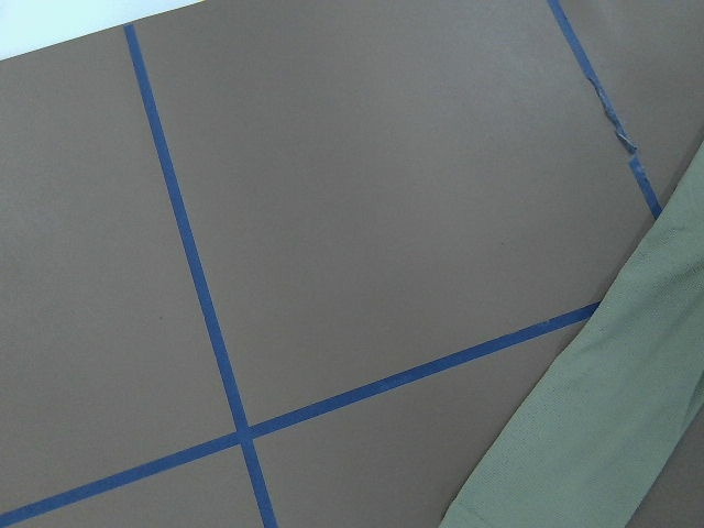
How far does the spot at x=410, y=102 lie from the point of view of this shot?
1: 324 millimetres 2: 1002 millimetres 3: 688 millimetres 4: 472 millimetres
4
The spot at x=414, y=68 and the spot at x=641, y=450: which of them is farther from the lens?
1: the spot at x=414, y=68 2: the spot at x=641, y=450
1
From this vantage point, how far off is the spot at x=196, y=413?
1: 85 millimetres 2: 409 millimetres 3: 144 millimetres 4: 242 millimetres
2
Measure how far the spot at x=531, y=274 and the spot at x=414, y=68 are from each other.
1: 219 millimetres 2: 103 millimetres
1
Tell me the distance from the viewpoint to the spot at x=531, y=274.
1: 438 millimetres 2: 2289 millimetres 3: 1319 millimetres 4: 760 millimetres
1
